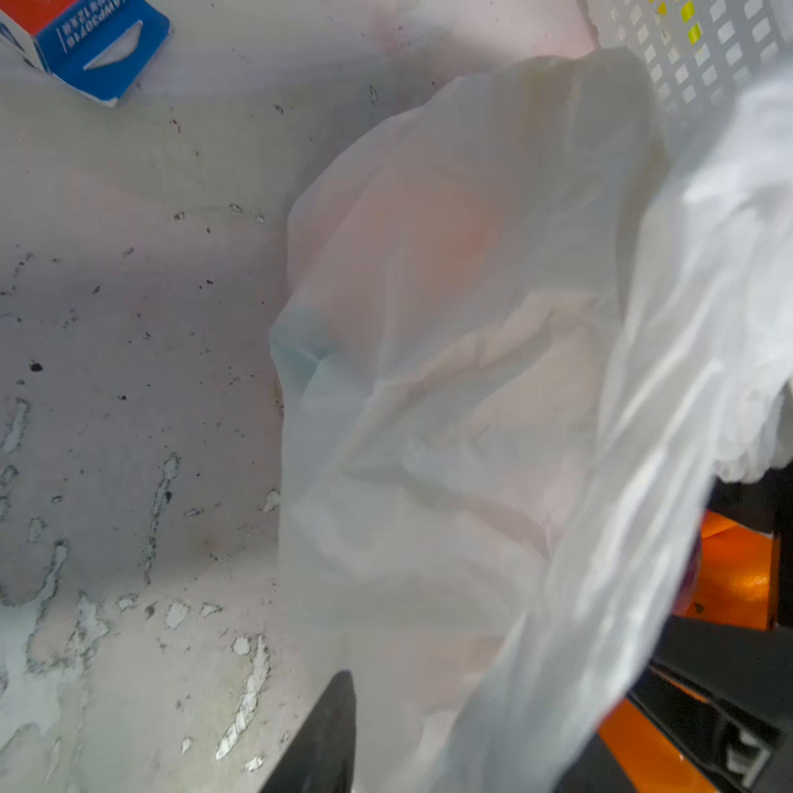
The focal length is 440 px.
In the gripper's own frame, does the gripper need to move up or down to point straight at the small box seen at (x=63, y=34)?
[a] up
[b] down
[a] up
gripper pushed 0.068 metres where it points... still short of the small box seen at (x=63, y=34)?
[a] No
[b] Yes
[b] Yes
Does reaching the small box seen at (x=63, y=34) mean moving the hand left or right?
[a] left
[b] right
[a] left
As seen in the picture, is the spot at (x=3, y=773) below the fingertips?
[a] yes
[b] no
[a] yes
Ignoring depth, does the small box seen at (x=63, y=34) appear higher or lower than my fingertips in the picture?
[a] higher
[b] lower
[a] higher
